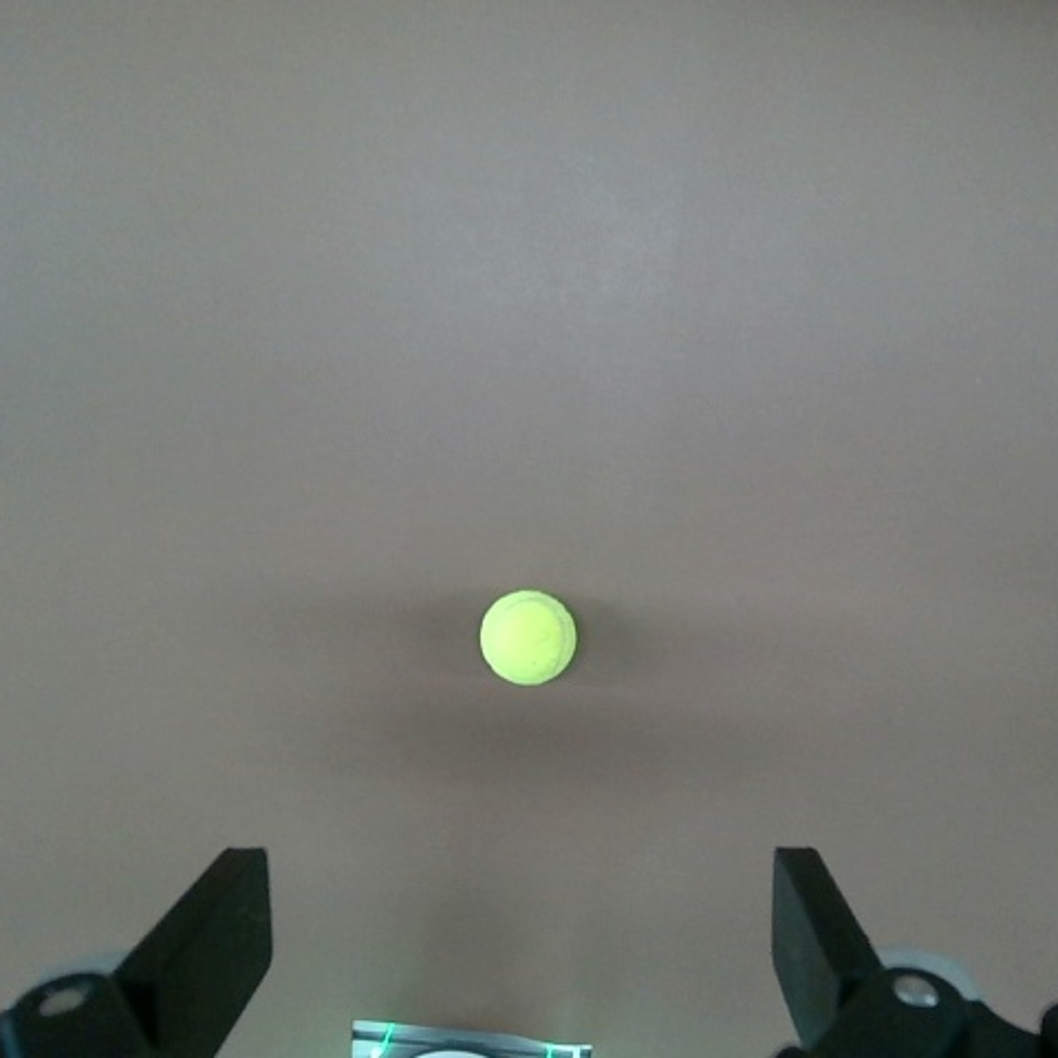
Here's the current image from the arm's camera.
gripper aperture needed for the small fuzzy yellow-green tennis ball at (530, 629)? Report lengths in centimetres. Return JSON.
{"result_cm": 6.4}
